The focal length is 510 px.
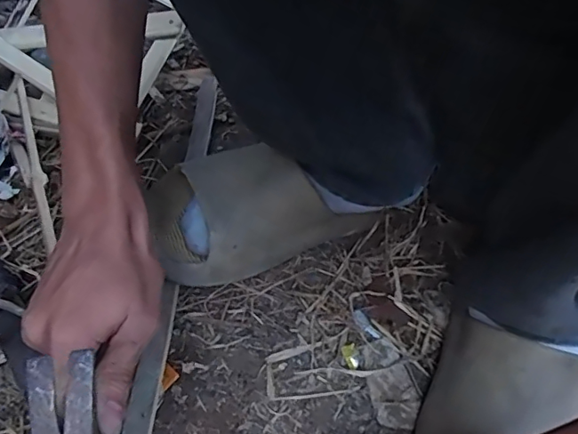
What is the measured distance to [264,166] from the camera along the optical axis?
1.392 feet

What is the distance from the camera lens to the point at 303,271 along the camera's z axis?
17.88 inches

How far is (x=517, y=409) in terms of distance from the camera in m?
0.333

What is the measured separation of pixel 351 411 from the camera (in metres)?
0.379

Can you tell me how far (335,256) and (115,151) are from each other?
231 millimetres

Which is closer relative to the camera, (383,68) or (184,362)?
(383,68)

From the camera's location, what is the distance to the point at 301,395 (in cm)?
37.8

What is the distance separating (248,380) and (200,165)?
178mm

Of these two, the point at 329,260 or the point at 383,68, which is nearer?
the point at 383,68

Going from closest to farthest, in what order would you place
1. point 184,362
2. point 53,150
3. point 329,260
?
point 184,362
point 329,260
point 53,150

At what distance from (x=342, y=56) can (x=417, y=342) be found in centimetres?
23.5

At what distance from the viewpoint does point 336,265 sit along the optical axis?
46.7cm

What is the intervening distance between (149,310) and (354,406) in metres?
0.174

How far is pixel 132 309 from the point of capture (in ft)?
0.937

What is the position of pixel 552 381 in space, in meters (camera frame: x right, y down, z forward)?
(0.153, 0.098, 0.337)

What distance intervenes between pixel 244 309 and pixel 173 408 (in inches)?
3.77

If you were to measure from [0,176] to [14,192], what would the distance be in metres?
0.032

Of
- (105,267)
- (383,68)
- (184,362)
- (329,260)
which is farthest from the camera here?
(329,260)

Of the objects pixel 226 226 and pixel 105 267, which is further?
pixel 226 226

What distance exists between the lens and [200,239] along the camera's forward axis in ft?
1.320

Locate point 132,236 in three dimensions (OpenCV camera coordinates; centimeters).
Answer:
(-9.9, 1.2, 31.0)

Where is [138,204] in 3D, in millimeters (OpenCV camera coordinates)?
(-98, -8, 319)

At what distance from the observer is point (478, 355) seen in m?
0.360
